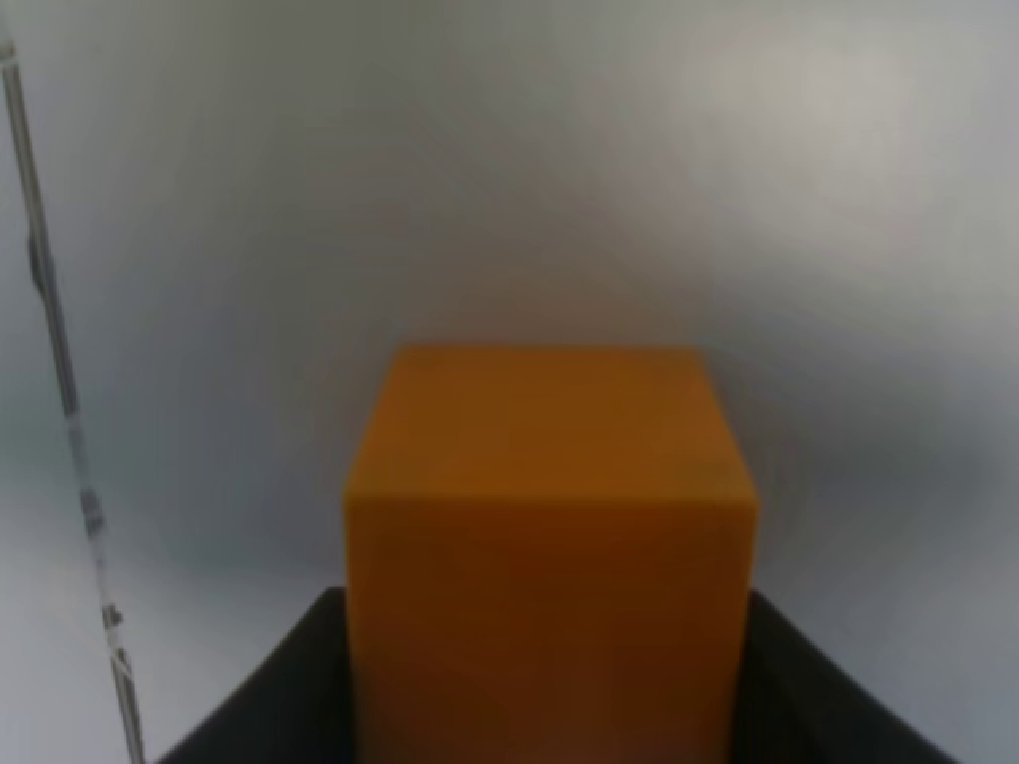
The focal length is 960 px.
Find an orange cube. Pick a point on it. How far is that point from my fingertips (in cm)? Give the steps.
Where the fingertips would meet: pixel (544, 623), depth: about 12.4 cm
Orange cube: pixel (553, 505), depth: about 9.4 cm
Forward = object depth - fingertip depth = 9.4 - 12.4 = -3.0 cm
Right of the fingertips: about 0.0 cm
Down from the fingertips: about -1.9 cm
Total distance = sqrt(forward^2 + right^2 + down^2) = sqrt((-3.0)^2 + 0.0^2 + (-1.9)^2) = 3.6 cm
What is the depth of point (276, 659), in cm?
10.0
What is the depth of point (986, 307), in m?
0.121
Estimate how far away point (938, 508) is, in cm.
13.4
